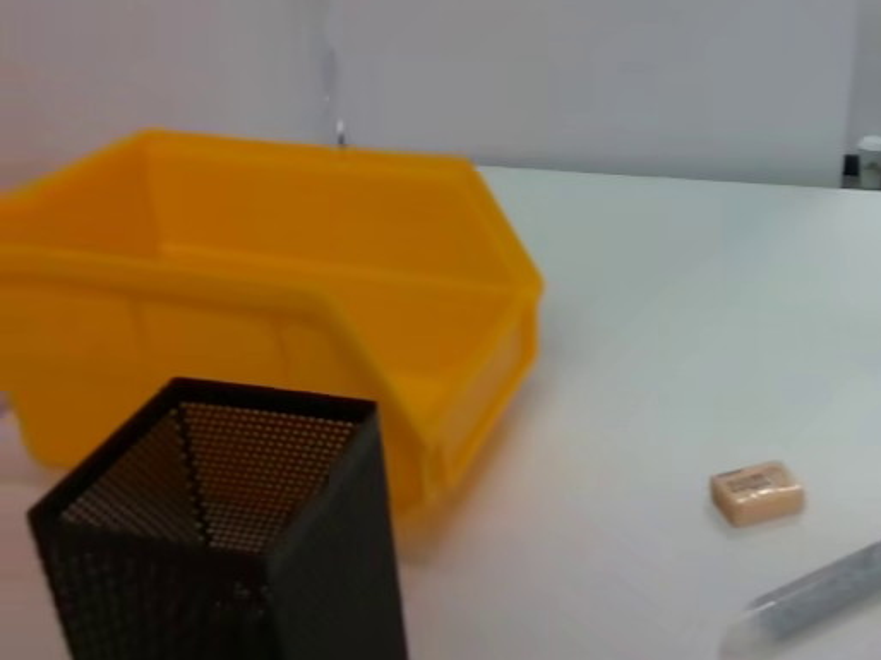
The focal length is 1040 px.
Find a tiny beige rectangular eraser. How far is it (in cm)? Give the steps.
Position in the image: (755, 491)
Endpoints: (714, 504), (801, 484)
Size in the image = √((801 - 714)² + (504 - 484)²) = 89 px
Actual size ≈ 3.6 cm
Depth = focal length · actual size / size in the image = 1040 · 3.6 / 89 = 42.1 cm
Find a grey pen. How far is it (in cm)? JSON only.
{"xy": [866, 571], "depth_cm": 38.9}
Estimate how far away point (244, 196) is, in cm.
52.4
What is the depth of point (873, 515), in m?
0.434
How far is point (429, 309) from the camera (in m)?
0.512
